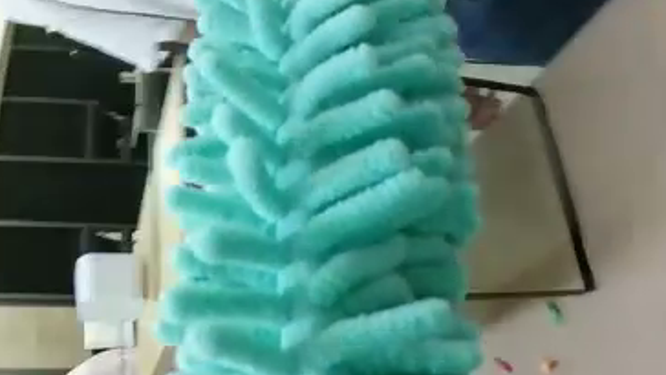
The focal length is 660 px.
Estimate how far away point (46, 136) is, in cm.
583.1
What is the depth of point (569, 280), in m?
0.56
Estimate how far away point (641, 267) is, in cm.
47.6
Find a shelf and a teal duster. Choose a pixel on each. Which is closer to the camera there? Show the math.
Shelf: at (527, 214), depth ≈ 61.5 cm
Teal duster: at (322, 233), depth ≈ 11.8 cm
Comparison: 11.8 < 61.5
Answer: teal duster
